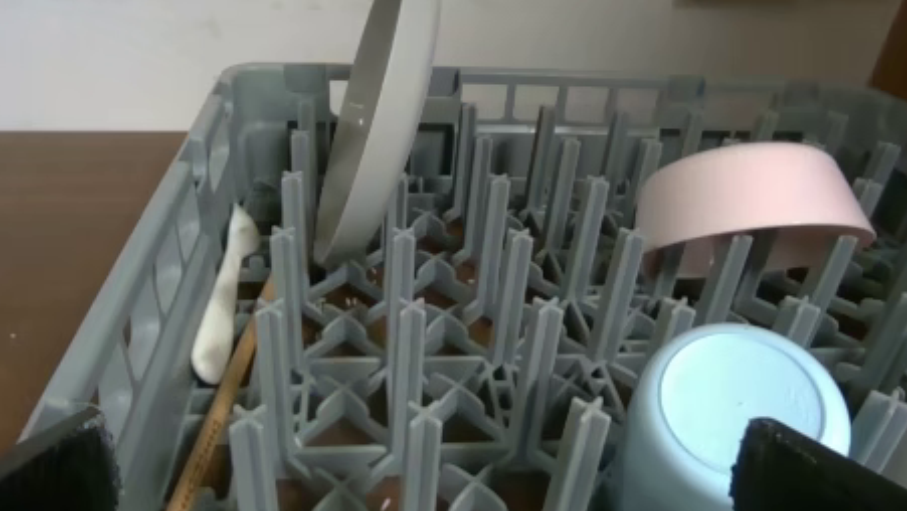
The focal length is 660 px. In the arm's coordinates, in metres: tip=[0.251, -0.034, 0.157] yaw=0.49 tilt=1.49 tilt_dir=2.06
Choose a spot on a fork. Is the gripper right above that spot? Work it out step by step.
Fork: at (220, 316)
Spot straight below the gripper: below the picture
Offset right in the picture ≈ -0.099 m
Offset up in the picture ≈ 0.197 m
Picture right, in the arm's axes = (cos(yaw), sin(yaw)) = (cos(0.49), sin(0.49)) = (0.882, 0.471)
Picture up, in the arm's axes = (-sin(yaw), cos(yaw)) = (-0.471, 0.882)
Move = offset right × picture right + offset up × picture up = -0.099 × (0.882, 0.471) + 0.197 × (-0.471, 0.882) = (-0.180, 0.127) m
Target = tip + move = (0.251, -0.034) + (-0.180, 0.127) = (0.071, 0.093) m
Length of the move = √((-0.180)² + 0.127²) = 0.220 m
Lined up (within 0.02 m)? 0.220 ≥ 0.02, so no
